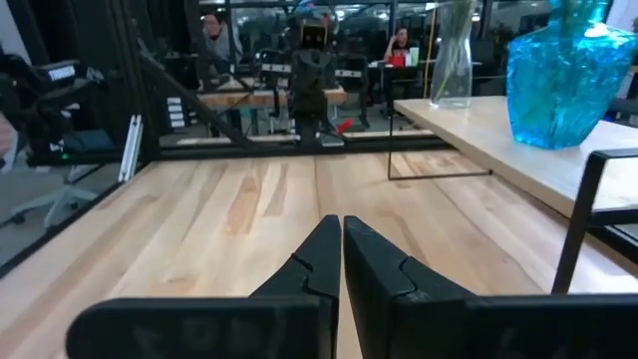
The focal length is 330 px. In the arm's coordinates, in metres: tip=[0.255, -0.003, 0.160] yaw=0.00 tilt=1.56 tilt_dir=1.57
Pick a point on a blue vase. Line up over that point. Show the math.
Blue vase: at (572, 58)
Where the gripper would land: below the image
Gap right in the image ~ 0.193 m
Gap up in the image ~ 0.174 m
Image right, in the arm's axes = (cos(yaw), sin(yaw)) = (cos(0.00), sin(0.00)) = (1.000, 0.000)
Image up, in the arm's axes = (-sin(yaw), cos(yaw)) = (0.000, 1.000)
Move = gap right * image right + gap up * image up = 0.193 * (1.000, 0.000) + 0.174 * (0.000, 1.000) = (0.193, 0.174) m
New position = tip + move = (0.255, -0.003) + (0.193, 0.174) = (0.448, 0.171) m
Distance to move = sqrt(0.193**2 + 0.174**2) = 0.260 m
Lined up already (within 0.02 m)? 0.260 >= 0.02, so no
